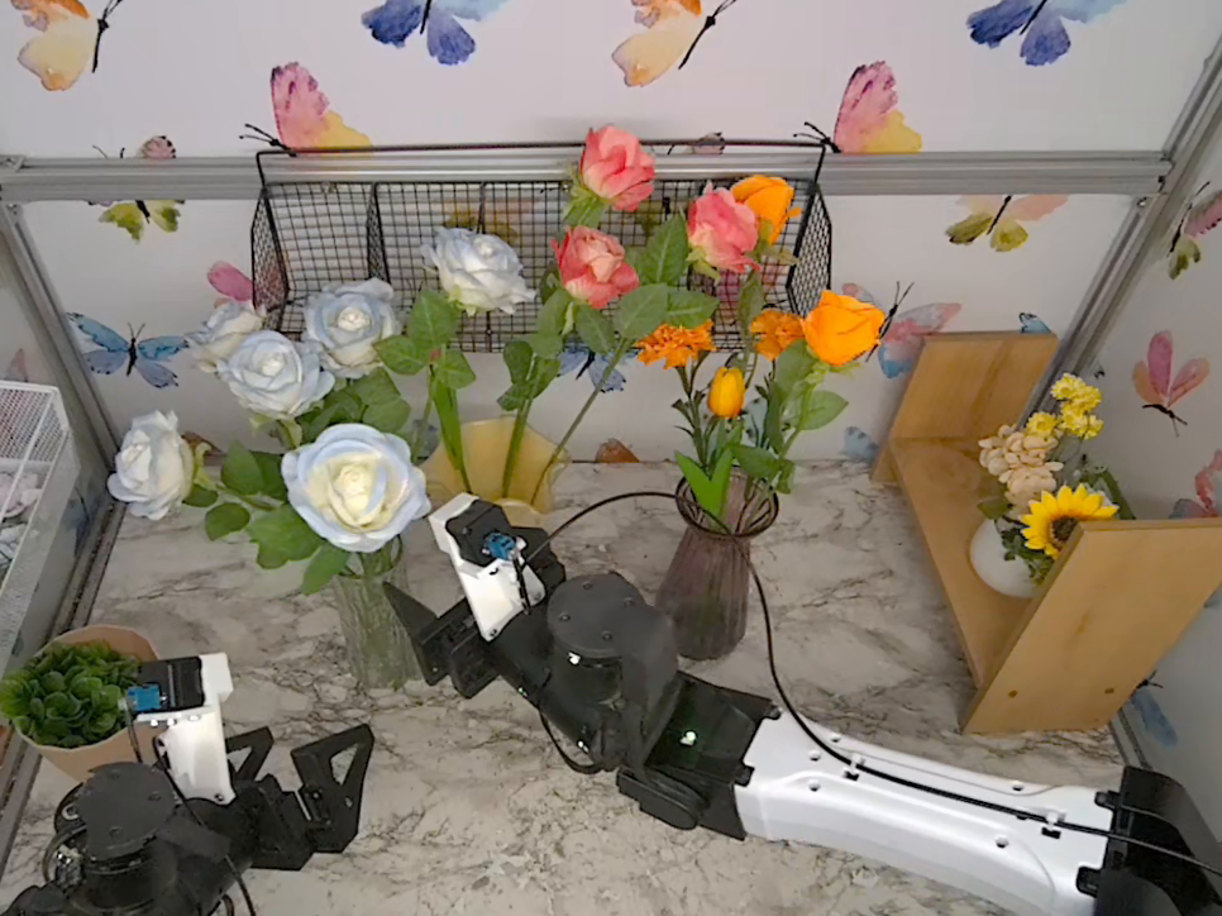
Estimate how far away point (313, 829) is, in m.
0.595
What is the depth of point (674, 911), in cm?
87.4
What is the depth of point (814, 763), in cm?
52.8
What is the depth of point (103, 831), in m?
0.466
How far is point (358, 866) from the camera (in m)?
0.899
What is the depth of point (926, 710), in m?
1.001
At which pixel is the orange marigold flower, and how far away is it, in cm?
(673, 347), 84.8 cm
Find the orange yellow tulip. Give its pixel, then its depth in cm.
(730, 392), 86.1 cm
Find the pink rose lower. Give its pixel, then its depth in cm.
(721, 224), 78.1 cm
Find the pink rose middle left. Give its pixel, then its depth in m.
(596, 266), 0.816 m
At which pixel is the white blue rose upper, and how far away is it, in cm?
(156, 471), 71.8 cm
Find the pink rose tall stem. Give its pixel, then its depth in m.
(616, 163), 0.810 m
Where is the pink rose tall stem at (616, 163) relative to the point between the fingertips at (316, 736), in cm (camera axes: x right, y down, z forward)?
22.6, -46.1, 13.2
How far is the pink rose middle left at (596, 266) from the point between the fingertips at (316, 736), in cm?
45.1
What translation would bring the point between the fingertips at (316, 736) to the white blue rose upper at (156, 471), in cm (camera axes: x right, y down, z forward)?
-12.9, -19.2, 4.0
